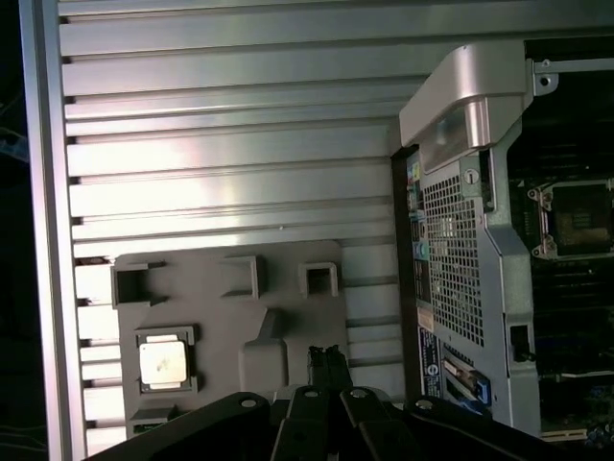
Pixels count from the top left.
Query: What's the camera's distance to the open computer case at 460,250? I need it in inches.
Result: Around 10.1 inches.
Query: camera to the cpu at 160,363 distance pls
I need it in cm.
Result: Around 34.9 centimetres.
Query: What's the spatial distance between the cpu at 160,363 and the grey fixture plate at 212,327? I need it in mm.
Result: Around 56 millimetres.
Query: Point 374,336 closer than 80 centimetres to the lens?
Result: Yes.
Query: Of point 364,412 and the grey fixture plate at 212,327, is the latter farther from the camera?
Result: Yes.
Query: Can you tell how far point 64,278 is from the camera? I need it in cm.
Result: Around 36.9 centimetres.
